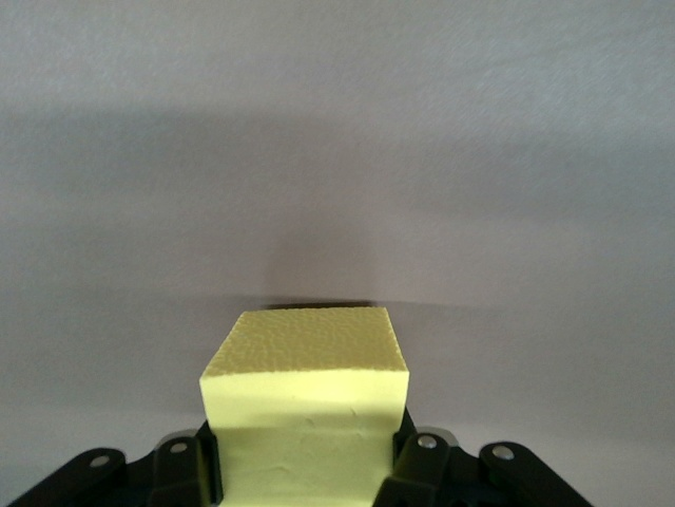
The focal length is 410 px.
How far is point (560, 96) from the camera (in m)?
0.154
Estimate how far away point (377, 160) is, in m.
0.161
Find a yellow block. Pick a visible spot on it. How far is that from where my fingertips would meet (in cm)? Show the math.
Where the fingertips would meet: at (313, 403), depth ≈ 16.4 cm
Yellow block: at (306, 386), depth ≈ 11.7 cm
Ahead = object depth − fingertip depth = 11.7 − 16.4 = -4.7 cm
Right of the fingertips ≈ 0.1 cm
Down from the fingertips ≈ -2.2 cm
Distance = √(ahead² + right² + down²) = √((-4.7)² + 0.1² + (-2.2)²) = 5.2 cm
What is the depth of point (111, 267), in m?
0.178
